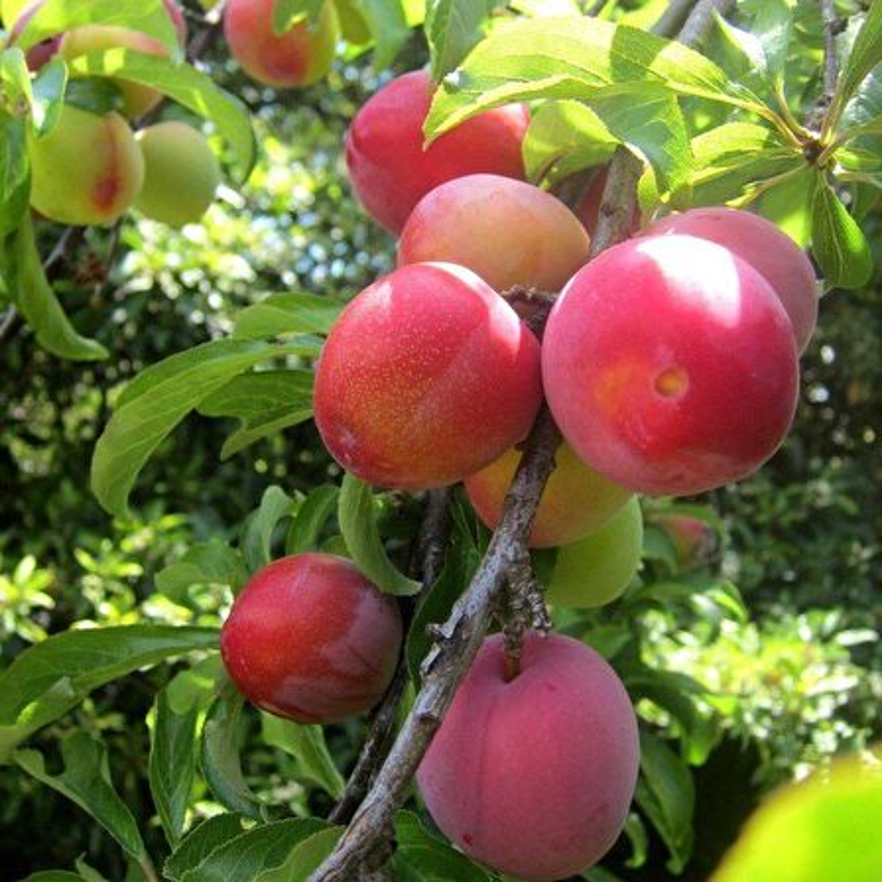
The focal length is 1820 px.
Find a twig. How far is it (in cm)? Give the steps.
Pixel: (400, 682)
Edges: (349, 819), (447, 489)
Size in pixels = sqrt((447 - 349)^2 + (819 - 489)^2) = 344 px
True size: about 7.7 cm
Depth = focal length * true size / size in pixels = 1820 * 7.7 / 344 = 40.7 cm
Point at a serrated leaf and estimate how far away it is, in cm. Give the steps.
Pixel: (575, 67)
Edges: (445, 79), (749, 91)
Size in pixels = sqrt((749 - 445)^2 + (91 - 79)^2) = 304 px
True size: about 6.0 cm
Depth = focal length * true size / size in pixels = 1820 * 6.0 / 304 = 35.9 cm
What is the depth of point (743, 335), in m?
0.327
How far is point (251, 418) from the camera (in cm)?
45.3
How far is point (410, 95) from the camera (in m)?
0.461
